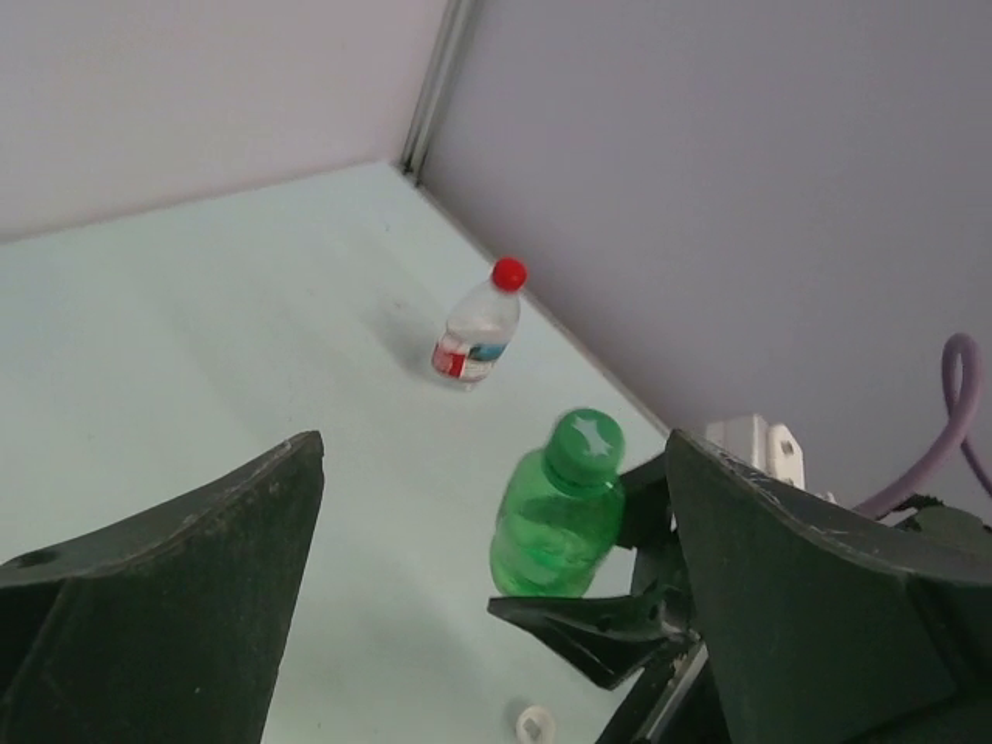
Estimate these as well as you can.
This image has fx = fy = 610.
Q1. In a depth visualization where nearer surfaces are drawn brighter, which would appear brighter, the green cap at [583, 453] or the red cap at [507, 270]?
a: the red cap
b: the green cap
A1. b

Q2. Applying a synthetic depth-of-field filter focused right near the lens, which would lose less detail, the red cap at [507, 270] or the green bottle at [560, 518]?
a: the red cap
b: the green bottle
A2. b

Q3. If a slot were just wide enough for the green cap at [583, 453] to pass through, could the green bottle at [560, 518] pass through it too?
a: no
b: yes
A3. a

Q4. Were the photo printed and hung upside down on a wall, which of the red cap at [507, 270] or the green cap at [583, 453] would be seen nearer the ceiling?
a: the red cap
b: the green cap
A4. b

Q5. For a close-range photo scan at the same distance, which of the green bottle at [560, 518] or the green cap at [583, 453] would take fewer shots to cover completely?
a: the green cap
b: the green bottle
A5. a

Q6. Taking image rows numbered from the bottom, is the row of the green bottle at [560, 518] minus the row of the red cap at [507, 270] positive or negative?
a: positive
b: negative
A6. b

